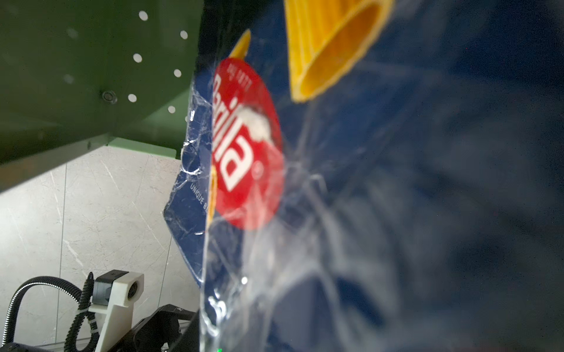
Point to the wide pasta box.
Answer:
(397, 213)

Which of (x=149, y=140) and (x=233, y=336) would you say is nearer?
(x=233, y=336)

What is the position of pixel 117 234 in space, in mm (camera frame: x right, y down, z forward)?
(-423, 152, 550)

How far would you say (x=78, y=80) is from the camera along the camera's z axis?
0.14 m

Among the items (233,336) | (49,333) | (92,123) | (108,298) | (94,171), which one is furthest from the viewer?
(49,333)

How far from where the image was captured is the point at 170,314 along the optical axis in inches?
11.89

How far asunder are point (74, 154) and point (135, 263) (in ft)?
2.05

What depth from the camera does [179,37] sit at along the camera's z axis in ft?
0.56

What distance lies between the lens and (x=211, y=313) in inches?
2.47

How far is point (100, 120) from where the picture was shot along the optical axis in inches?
6.34

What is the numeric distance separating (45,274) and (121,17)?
68.7 cm

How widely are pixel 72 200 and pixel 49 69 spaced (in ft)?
1.66

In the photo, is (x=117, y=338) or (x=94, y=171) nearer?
(x=117, y=338)

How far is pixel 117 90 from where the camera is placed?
0.532 ft

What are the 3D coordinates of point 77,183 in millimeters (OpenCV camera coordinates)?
(-464, 16, 477)

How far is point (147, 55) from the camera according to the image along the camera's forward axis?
0.16 metres

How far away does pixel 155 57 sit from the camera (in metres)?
0.17

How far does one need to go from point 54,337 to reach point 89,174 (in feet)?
1.60
